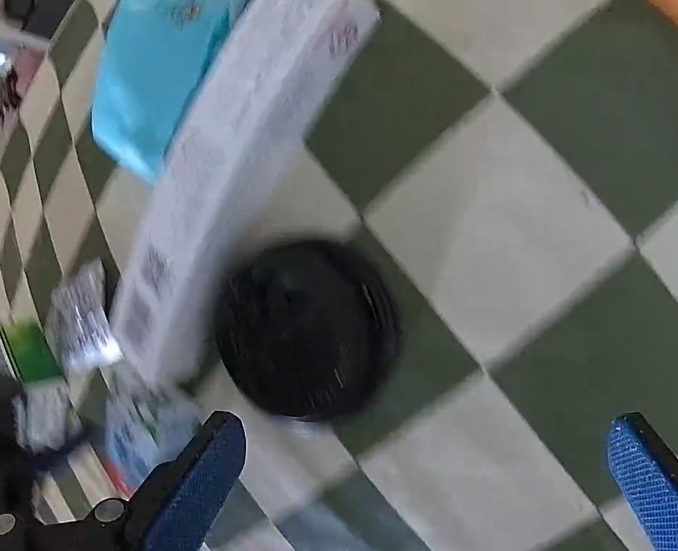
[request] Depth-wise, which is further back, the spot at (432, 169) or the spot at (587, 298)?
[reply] spot at (432, 169)
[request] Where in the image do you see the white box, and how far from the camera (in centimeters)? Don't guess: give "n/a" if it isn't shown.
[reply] (235, 162), 20.2 cm
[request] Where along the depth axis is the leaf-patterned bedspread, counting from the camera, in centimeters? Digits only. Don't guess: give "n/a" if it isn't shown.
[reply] n/a
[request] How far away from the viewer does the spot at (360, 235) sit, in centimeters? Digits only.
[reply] 20.2
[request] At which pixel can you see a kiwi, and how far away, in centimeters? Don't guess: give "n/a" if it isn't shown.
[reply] n/a
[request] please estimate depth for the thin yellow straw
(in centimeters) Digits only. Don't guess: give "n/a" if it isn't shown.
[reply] n/a
